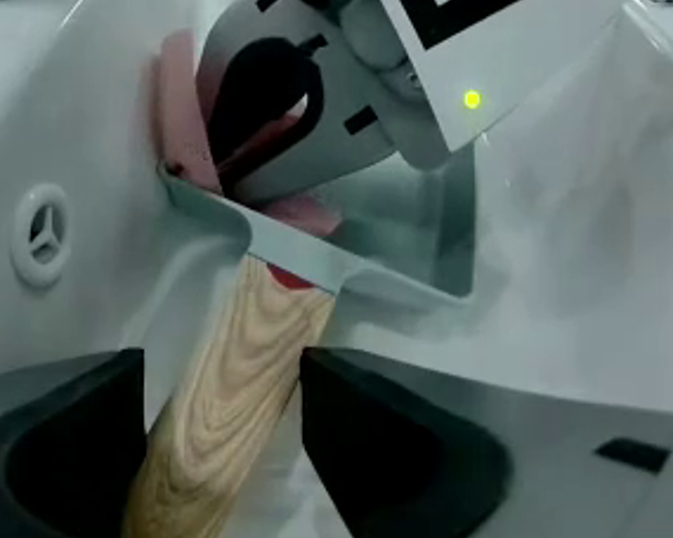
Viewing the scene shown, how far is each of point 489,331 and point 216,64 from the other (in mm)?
212

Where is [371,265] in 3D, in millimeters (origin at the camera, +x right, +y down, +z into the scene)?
(15, -1, 155)

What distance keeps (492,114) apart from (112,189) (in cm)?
12.2

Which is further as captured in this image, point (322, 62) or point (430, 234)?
point (430, 234)

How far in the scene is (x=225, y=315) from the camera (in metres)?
0.113

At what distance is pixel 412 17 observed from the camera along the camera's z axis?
3.10 inches

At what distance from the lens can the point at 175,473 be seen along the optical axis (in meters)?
0.078

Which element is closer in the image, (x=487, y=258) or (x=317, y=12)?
(x=317, y=12)

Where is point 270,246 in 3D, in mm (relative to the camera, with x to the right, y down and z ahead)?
(-26, -9, 145)

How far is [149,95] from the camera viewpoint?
0.130 meters

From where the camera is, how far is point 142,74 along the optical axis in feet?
0.392

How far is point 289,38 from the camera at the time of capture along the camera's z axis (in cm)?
12.1

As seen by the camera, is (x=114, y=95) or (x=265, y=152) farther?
(x=265, y=152)

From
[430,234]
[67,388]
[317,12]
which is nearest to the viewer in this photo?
[67,388]

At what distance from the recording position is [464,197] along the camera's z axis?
21.7 centimetres

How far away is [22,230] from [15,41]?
0.053m

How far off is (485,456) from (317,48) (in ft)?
0.444

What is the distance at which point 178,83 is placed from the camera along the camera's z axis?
0.443ft

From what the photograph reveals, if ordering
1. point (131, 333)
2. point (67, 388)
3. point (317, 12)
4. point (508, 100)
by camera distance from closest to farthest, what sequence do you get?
point (67, 388) < point (508, 100) < point (317, 12) < point (131, 333)

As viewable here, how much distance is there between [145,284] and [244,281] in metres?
0.056

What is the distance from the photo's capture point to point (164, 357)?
0.519 feet

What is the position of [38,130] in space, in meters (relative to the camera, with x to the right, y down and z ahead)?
(-0.073, -0.032, 0.063)

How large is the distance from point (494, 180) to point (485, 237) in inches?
2.19
